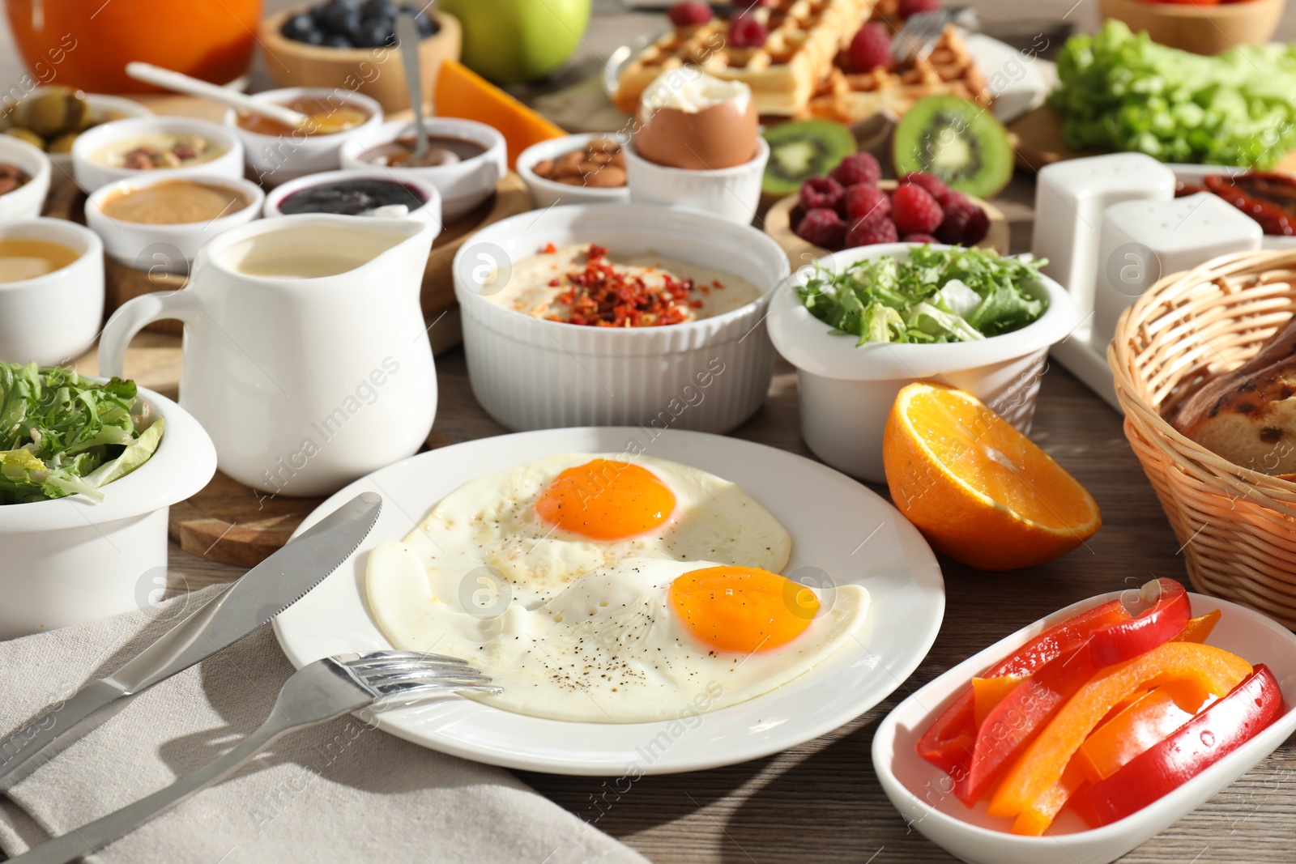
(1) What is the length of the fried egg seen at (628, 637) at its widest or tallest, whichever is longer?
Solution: roughly 16.8 centimetres
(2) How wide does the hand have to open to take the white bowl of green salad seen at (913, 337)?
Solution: roughly 12.0 centimetres
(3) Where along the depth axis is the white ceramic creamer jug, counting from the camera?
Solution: roughly 66.2 centimetres
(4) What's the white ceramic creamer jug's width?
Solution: roughly 13.1 centimetres
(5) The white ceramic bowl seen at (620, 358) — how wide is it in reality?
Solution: roughly 13.0 centimetres
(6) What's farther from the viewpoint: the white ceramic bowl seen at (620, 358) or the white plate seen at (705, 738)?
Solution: the white ceramic bowl
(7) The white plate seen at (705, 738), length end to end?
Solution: roughly 23.9 centimetres
